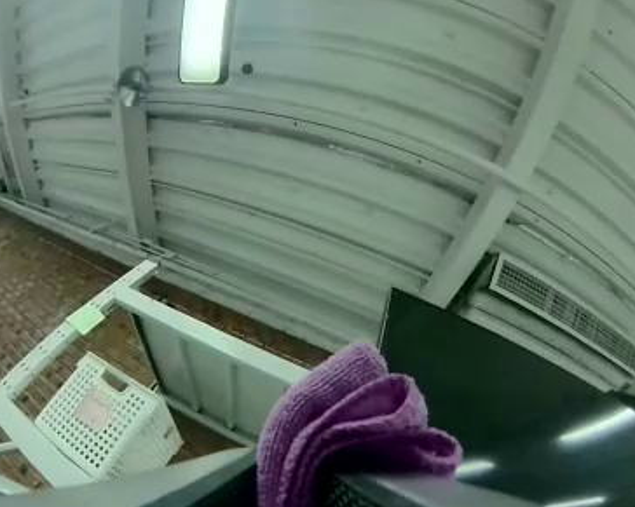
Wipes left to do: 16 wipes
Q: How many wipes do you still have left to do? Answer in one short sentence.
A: I have 16 wipes left to do.
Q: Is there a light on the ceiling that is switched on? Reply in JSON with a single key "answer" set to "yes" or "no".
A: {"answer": "yes"}
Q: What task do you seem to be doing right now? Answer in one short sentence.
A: I seem to be handling a purple cloth, perhaps to wipe or fold something.
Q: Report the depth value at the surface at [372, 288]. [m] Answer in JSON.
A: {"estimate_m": 1.61}
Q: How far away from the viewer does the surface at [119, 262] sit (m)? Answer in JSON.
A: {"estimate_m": 1.68}
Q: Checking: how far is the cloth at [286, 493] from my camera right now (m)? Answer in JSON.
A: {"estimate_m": 0.06}
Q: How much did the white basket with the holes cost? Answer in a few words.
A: I can't tell from the photo.
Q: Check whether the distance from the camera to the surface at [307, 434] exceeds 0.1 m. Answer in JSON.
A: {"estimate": false}
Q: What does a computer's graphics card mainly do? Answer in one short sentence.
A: It renders the images that are shown on the display.
